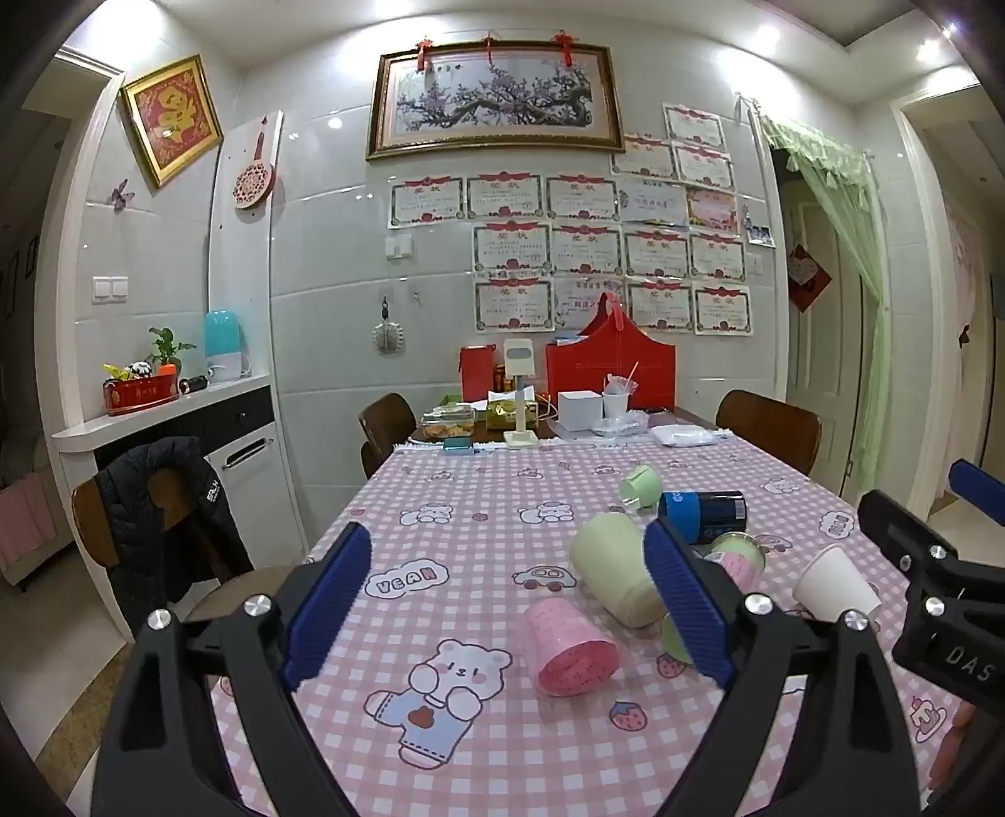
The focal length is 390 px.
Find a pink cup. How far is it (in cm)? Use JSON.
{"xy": [566, 653], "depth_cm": 23.0}
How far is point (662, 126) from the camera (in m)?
1.125
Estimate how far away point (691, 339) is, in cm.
133.3
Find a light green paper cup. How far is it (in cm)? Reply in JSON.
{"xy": [640, 489], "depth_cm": 52.1}
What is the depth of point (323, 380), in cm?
136.8
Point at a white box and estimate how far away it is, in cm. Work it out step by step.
Location: (581, 410)
Edges: (558, 411), (602, 411)
Span in pixels = 602 − 558 = 44 px
Actual span ≈ 11.4 cm
Depth = focal length × actual span ÷ span in pixels = 390 × 11.4 ÷ 44 = 101.0 cm
